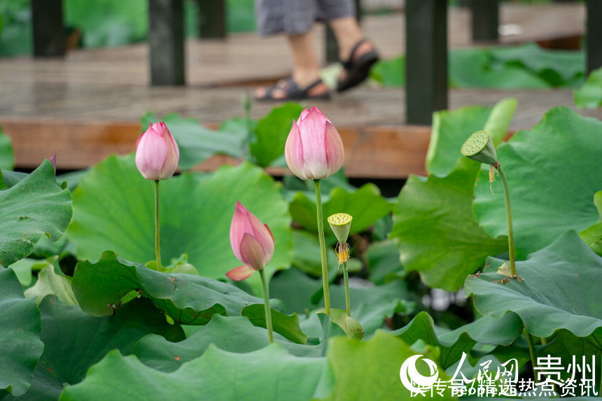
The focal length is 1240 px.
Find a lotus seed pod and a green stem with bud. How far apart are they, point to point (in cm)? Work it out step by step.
Lotus seed pod: pixel (480, 148), depth ≈ 172.6 cm
Green stem with bud: pixel (323, 269), depth ≈ 168.0 cm
Offset across the image ≈ 27.6 cm
Depth offset = 172.6 - 168.0 = 4.6 cm
Total distance = √(offset across the image² + depth offset²) = √(27.6² + 4.6²) = 28.0 cm
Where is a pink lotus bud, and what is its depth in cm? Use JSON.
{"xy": [249, 243], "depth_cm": 159.2}
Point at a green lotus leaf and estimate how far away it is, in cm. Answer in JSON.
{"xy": [206, 377], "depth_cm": 151.1}
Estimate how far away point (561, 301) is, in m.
1.889
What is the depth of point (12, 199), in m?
1.914
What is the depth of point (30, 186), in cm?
192.2
